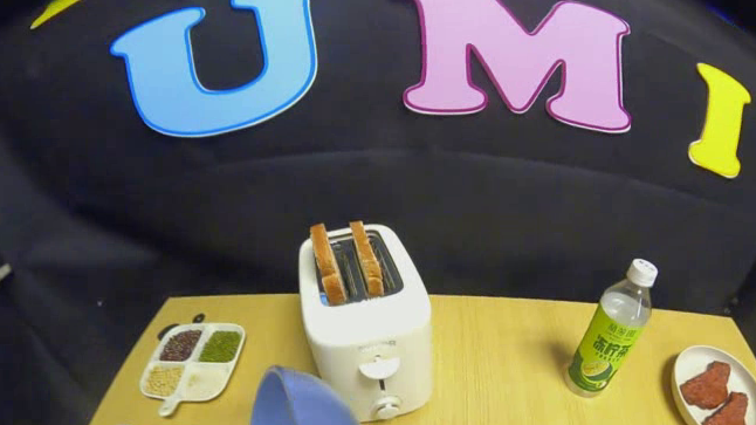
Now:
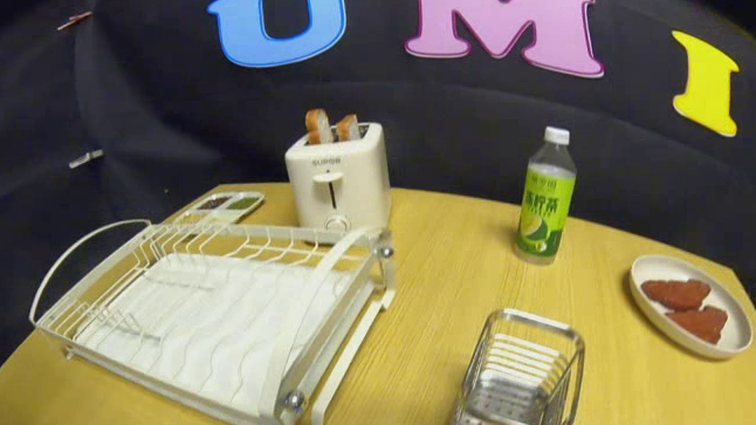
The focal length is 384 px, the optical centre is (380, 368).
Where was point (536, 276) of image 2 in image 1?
[596, 413]
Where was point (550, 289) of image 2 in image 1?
[610, 424]
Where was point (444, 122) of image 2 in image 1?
[446, 204]
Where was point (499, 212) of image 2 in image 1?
[527, 319]
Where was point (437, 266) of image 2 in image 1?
out of view
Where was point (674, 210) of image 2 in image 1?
[672, 267]
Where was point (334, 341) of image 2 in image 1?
out of view
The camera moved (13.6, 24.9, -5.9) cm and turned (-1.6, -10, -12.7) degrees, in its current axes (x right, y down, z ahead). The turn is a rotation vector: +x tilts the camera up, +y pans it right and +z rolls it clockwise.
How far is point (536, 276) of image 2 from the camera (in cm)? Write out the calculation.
Match in image 1: (596, 413)
Lens distortion: too large to triangulate
Depth by eye ≈ 43.1 cm
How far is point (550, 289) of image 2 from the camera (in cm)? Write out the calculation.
Match in image 1: (610, 424)
Lens distortion: too large to triangulate
Depth by eye ≈ 41.1 cm
